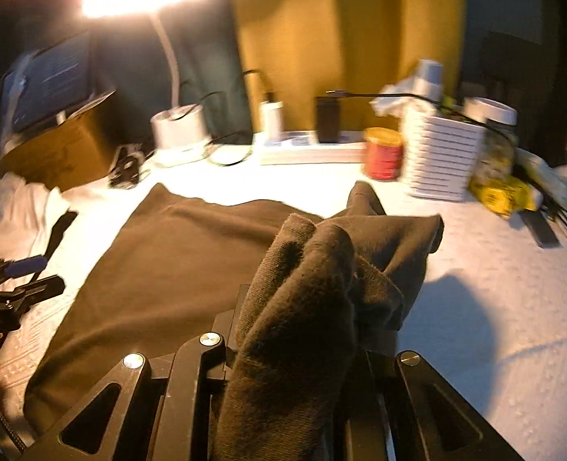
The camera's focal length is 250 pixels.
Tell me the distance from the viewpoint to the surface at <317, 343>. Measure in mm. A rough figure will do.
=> It's 62 mm away.
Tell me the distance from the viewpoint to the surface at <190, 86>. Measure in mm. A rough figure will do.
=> It's 354 mm away.
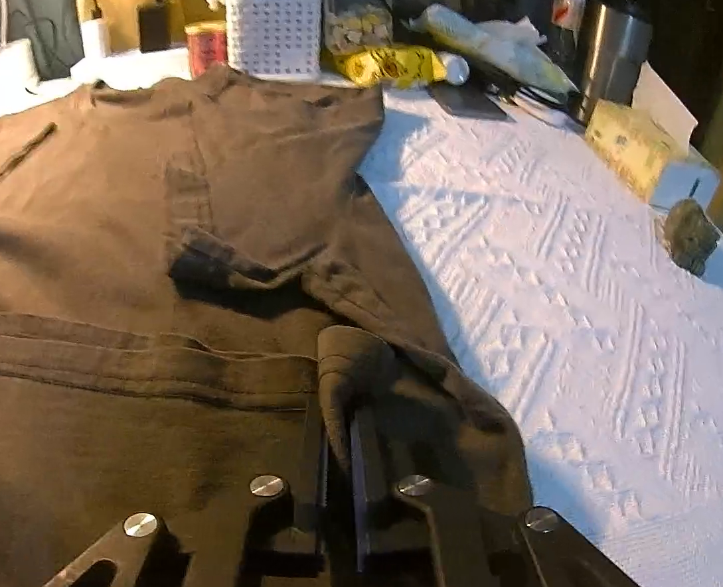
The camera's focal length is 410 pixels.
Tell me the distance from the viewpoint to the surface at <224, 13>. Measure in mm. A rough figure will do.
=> It's 400 mm away.
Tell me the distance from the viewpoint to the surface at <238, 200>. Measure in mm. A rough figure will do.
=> It's 207 mm away.
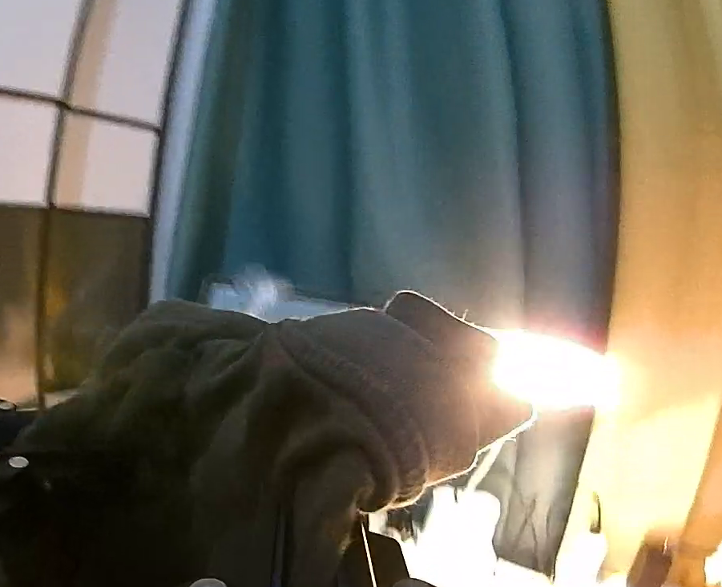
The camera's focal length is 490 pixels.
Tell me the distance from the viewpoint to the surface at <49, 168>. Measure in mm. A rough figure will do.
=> It's 622 mm away.
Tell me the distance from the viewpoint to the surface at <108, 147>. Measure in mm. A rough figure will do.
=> It's 700 mm away.
